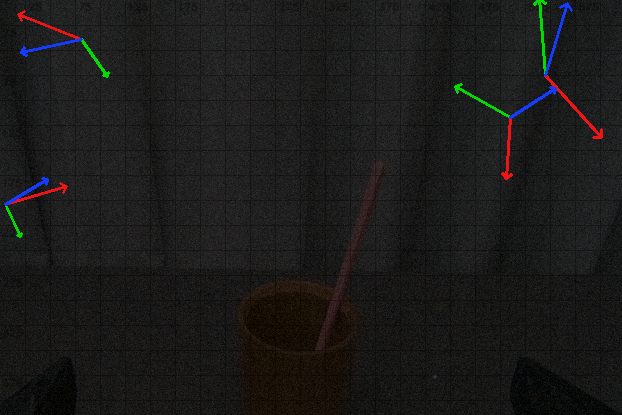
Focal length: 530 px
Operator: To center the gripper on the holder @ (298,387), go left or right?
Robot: right
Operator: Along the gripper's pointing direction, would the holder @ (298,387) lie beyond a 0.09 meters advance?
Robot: yes
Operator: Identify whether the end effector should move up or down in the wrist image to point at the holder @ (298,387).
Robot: down
